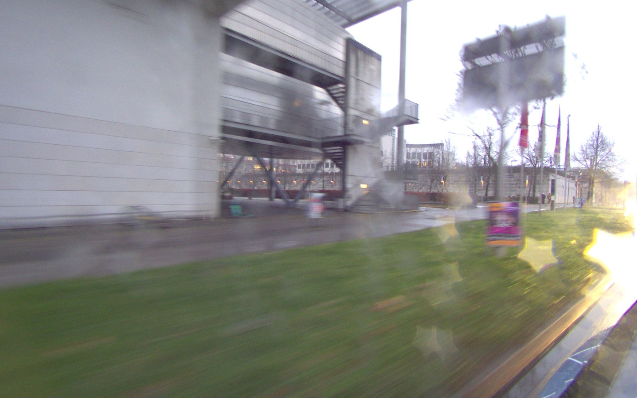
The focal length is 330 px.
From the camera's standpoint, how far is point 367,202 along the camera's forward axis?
22236 mm

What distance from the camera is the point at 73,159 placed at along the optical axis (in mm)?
10549

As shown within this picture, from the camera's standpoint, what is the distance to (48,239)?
26.6ft

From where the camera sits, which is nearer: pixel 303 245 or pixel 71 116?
pixel 303 245

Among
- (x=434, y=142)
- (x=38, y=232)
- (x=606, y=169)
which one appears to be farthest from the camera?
(x=434, y=142)

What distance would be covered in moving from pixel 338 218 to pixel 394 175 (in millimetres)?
7067

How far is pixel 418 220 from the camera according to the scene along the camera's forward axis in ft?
51.1

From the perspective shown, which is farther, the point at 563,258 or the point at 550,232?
the point at 550,232

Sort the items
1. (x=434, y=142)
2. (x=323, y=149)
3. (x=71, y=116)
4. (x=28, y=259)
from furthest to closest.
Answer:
(x=434, y=142) > (x=323, y=149) > (x=71, y=116) > (x=28, y=259)

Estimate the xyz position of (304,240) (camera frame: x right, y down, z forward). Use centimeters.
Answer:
(-28, 121, 913)

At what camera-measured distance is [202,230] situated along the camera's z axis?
10.5 metres

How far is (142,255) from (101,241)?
7.66 ft

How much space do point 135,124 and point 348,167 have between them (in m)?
12.4

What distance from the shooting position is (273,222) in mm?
13225

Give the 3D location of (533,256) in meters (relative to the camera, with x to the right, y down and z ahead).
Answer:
(4.39, 1.19, 6.58)

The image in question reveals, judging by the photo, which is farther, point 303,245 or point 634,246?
point 634,246

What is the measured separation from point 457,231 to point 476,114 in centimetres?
702

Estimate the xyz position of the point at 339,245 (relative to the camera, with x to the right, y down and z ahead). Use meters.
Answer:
(0.58, 1.10, 7.51)

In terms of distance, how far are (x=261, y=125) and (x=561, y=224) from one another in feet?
46.0

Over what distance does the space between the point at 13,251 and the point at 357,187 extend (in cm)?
1731

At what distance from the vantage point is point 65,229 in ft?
32.6

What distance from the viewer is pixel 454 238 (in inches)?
352

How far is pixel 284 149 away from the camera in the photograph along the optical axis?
76.2 feet
